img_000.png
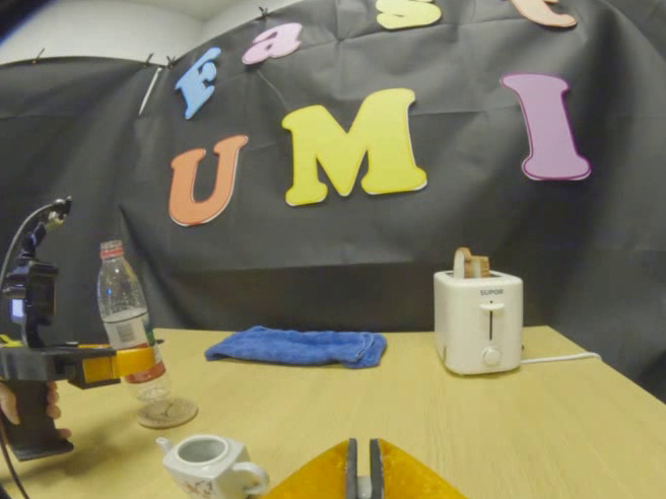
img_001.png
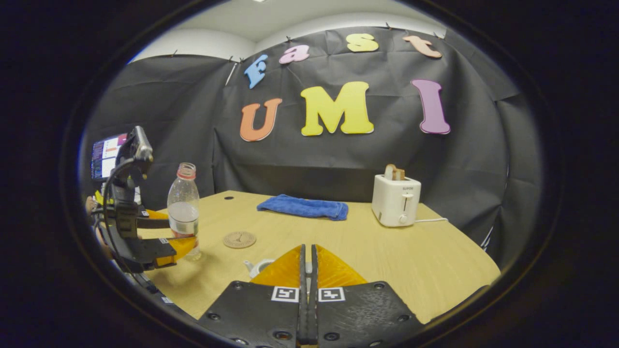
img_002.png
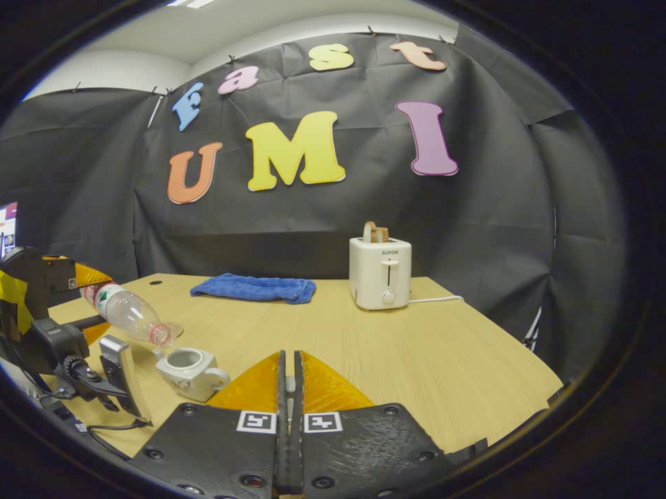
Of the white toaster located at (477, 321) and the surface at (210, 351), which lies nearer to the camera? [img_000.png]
The white toaster located at (477, 321)
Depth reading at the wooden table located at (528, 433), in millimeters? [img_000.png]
About 236 millimeters
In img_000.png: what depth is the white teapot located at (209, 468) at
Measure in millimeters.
About 164 millimeters
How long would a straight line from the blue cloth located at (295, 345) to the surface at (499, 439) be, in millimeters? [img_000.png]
About 448 millimeters
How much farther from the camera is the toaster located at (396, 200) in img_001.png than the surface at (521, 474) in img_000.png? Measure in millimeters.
227 millimeters
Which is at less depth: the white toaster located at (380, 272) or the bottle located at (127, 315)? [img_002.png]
The bottle
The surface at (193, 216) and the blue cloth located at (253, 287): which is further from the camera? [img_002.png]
The surface at (193, 216)
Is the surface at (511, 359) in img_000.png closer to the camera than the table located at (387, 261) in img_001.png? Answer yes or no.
No
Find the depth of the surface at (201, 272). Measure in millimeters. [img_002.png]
About 804 millimeters
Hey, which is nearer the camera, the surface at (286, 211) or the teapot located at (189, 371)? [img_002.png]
The teapot located at (189, 371)
